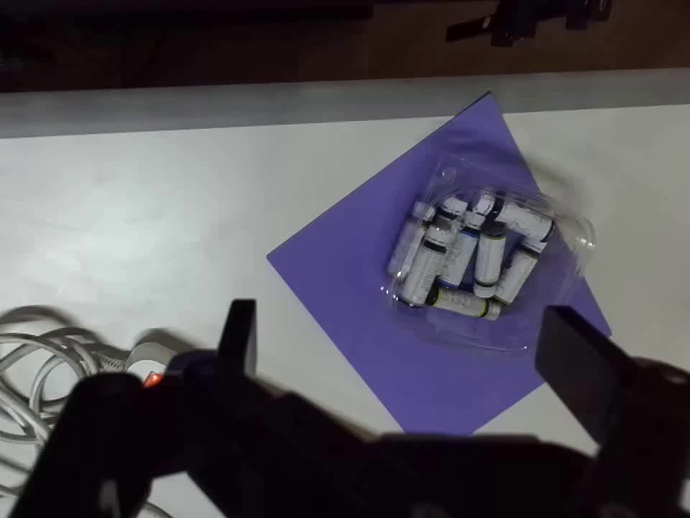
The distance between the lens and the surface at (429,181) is 51.4 centimetres.
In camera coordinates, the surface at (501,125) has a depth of 51.4 centimetres.
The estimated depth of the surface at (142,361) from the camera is 46.5 centimetres.
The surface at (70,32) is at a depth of 108.3 centimetres.
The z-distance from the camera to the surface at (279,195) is 48.1 centimetres.
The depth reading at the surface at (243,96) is 44.7 centimetres.
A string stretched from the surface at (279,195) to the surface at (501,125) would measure 22.0 centimetres.
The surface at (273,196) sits 48.0 centimetres from the camera.
